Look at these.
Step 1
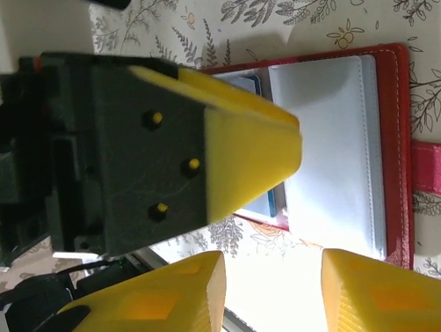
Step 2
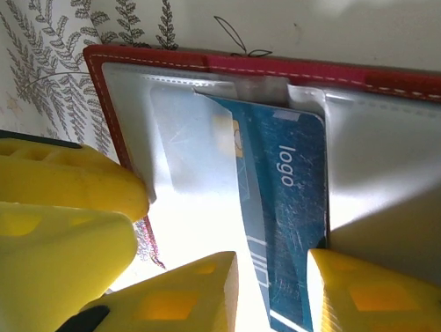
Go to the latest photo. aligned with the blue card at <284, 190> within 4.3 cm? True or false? True
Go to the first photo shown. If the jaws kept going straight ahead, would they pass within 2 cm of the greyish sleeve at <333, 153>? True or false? False
